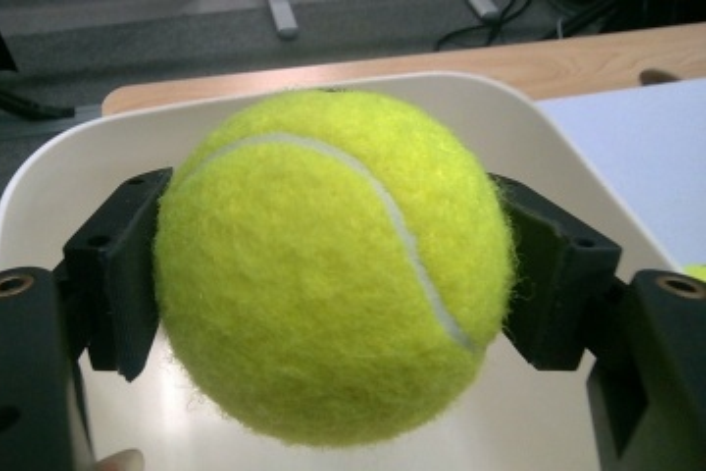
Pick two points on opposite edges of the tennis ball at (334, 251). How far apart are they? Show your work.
Physical span ≈ 5.1 cm
Opposite edges: (334, 93), (334, 446)
Span in pixels = 446 - 93 = 353 px
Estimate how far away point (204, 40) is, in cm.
146.3
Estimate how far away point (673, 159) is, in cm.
34.9
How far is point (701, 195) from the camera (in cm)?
33.1
